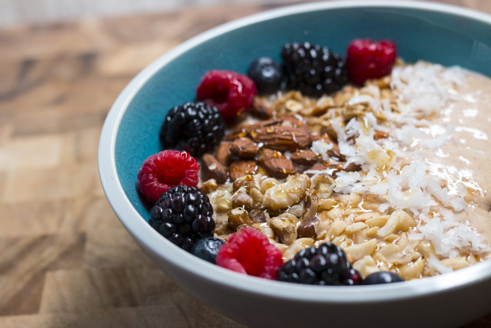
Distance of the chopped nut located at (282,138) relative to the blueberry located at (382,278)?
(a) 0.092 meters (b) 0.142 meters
a

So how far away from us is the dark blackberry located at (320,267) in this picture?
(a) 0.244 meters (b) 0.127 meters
a

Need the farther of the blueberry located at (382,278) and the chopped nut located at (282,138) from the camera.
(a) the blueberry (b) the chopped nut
b

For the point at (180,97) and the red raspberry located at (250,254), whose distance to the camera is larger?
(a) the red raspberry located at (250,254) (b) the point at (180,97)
b

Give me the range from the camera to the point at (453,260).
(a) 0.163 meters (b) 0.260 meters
b

